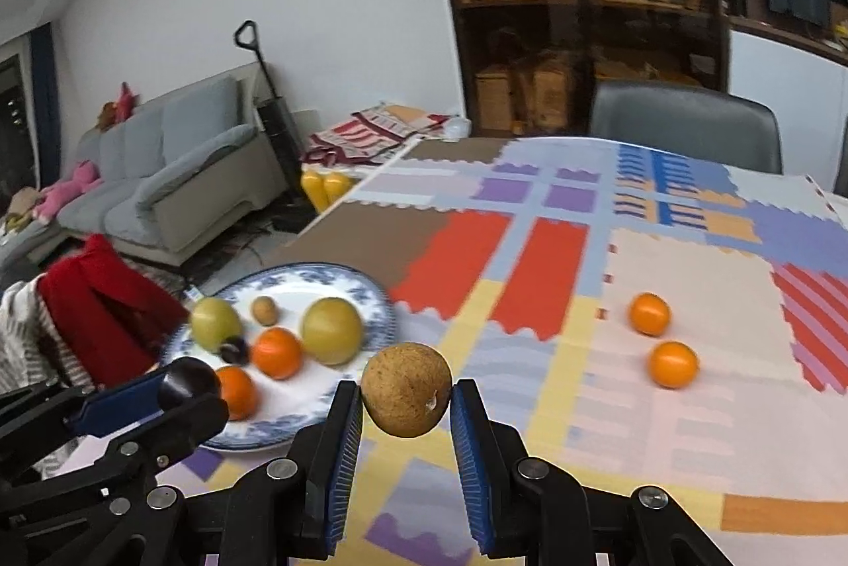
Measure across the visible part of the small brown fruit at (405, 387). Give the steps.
Physical size ≈ 2.8 cm
Edge pixels: (396, 435), (414, 343)
Size in pixels = √((414 − 396)² + (435 − 343)²) = 94 px
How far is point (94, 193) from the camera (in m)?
2.524
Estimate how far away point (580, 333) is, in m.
0.295
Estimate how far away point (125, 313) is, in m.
0.469
